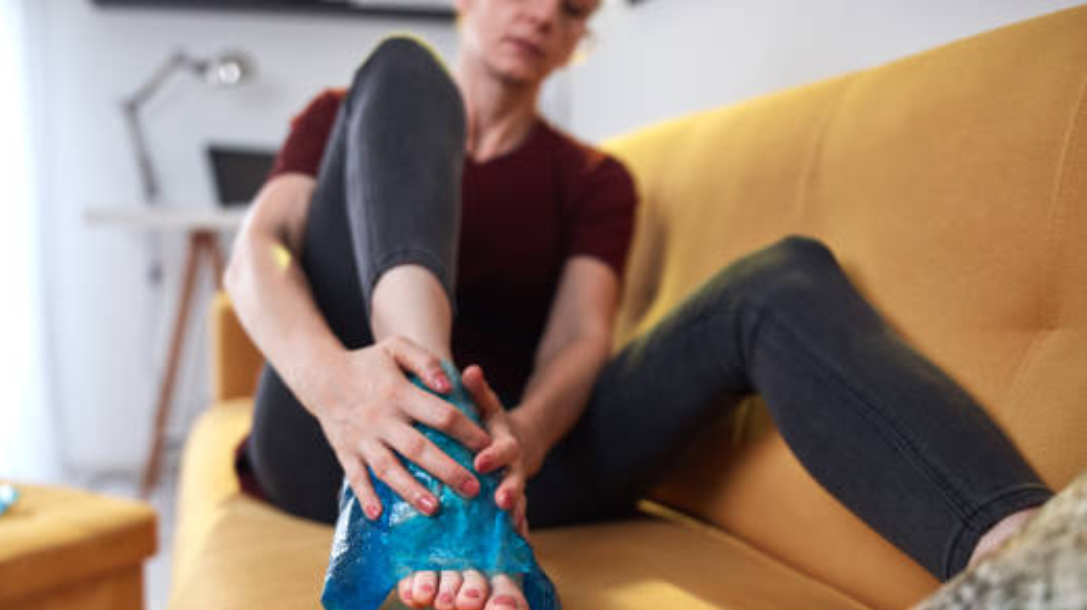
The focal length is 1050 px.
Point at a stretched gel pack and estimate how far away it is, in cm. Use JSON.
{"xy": [427, 538], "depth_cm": 83.0}
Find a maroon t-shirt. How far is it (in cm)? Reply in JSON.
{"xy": [502, 240], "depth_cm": 128.2}
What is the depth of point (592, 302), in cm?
123.7
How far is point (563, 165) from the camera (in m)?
1.35
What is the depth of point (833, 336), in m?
0.90
